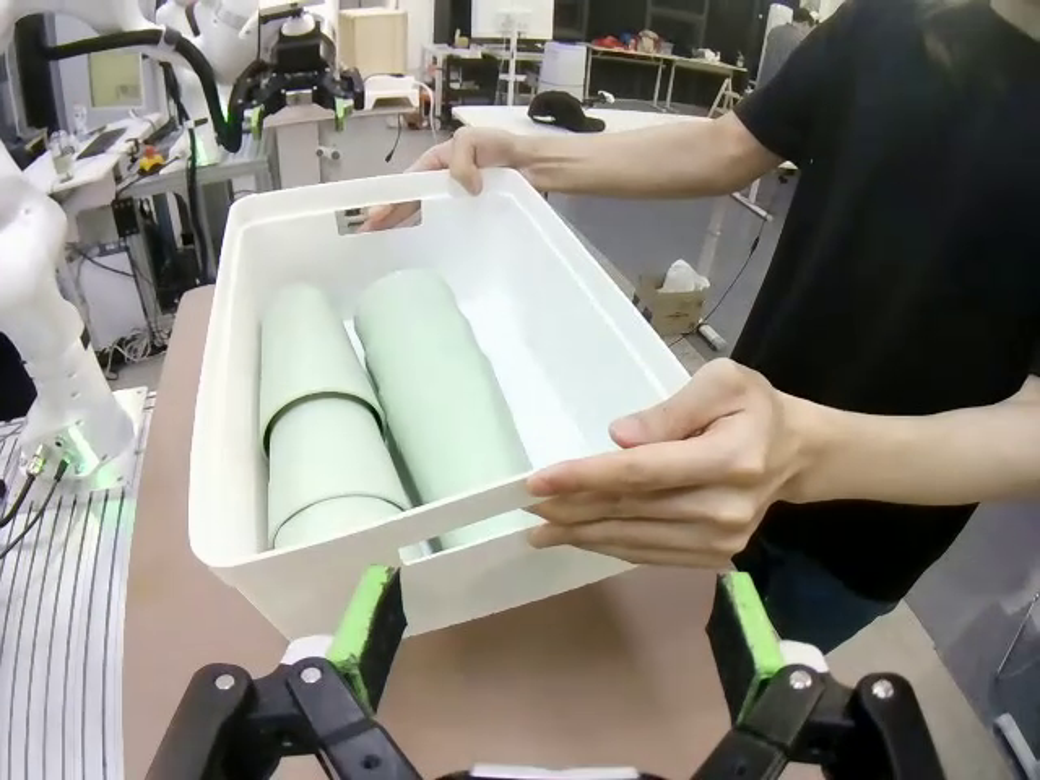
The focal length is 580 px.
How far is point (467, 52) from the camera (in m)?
4.768
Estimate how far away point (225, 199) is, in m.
2.486
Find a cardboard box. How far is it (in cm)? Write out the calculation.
Location: (673, 312)
Opposite edges: (636, 294), (699, 319)
Size in pixels = sqrt((699 - 636)^2 + (319 - 294)^2) = 68 px
Physical size: about 32.0 cm
Distance = focal length * physical size / size in pixels = 580 * 32.0 / 68 = 272.9 cm
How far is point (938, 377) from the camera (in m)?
0.410
